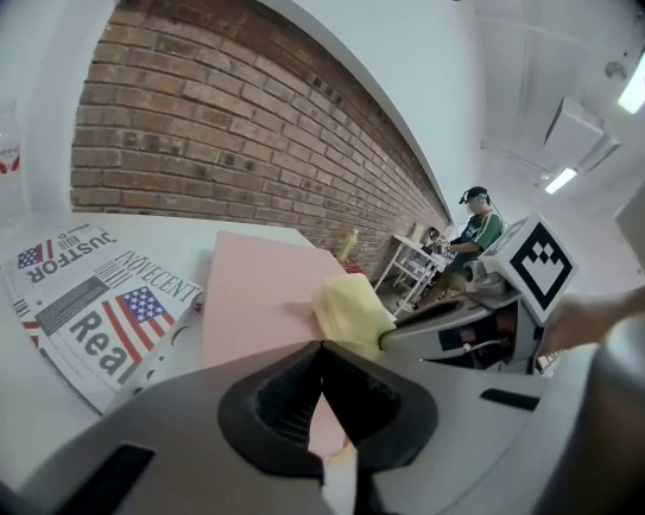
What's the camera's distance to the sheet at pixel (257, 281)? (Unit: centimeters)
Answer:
22.1
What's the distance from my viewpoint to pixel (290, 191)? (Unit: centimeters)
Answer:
75.7
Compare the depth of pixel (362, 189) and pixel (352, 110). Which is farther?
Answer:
pixel (362, 189)
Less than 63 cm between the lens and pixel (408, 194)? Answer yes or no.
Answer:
No
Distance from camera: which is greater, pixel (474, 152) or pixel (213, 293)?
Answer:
pixel (474, 152)
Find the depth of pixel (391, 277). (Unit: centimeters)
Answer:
256.6
